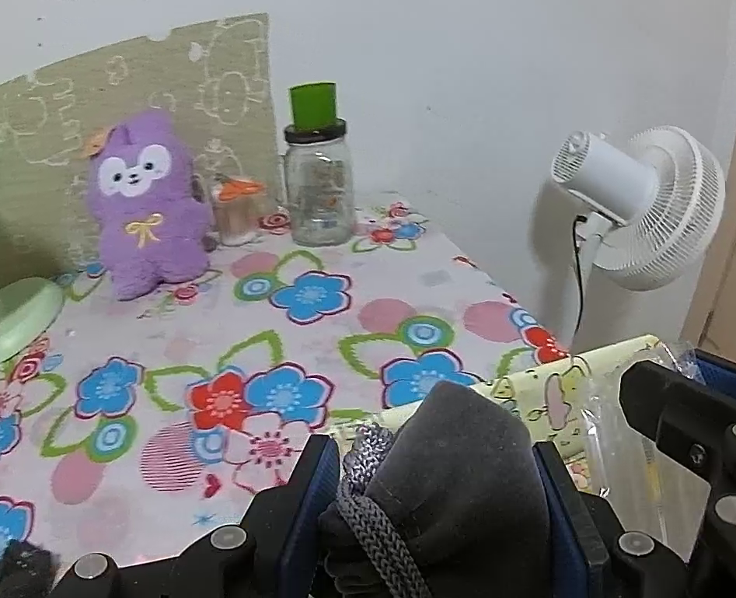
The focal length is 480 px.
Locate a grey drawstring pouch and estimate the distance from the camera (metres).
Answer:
[454, 520], 0.085 metres

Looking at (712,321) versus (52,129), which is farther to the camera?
(712,321)

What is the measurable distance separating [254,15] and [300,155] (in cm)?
22.0

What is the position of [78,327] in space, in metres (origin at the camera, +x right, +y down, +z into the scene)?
(-0.333, 0.027, 0.474)

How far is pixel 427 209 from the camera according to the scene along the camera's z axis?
0.77 meters

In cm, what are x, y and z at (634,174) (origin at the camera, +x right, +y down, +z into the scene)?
(40.1, -19.7, 63.4)

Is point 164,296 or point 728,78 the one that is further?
point 728,78

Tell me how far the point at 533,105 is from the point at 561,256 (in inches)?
13.16

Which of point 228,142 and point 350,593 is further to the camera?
point 228,142

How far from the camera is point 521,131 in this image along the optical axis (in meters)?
0.74

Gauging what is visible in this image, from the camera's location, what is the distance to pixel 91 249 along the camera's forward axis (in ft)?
1.97

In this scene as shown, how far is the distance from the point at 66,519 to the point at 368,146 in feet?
1.96

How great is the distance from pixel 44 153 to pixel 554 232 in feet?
2.90

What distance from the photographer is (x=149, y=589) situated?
6.5 centimetres

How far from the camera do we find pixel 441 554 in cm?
8.3

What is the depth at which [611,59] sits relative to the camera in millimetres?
715

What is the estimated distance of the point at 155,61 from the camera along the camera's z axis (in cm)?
51.6

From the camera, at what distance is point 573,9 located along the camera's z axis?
64.5 centimetres
